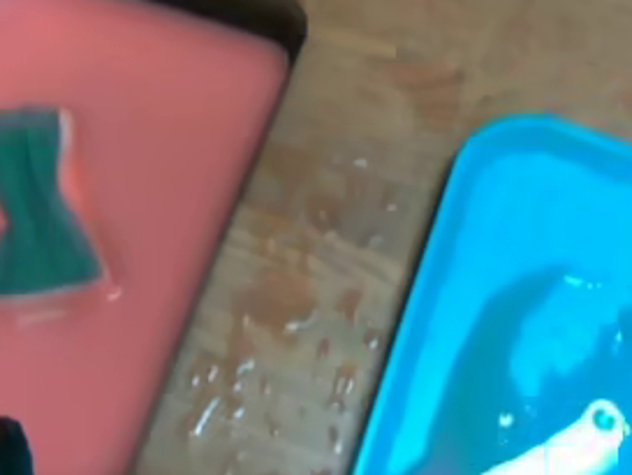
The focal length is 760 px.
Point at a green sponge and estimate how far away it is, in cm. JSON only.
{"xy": [28, 205], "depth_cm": 33.2}
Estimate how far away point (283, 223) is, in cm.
36.6
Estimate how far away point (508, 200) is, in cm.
38.5
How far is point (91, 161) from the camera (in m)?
0.359
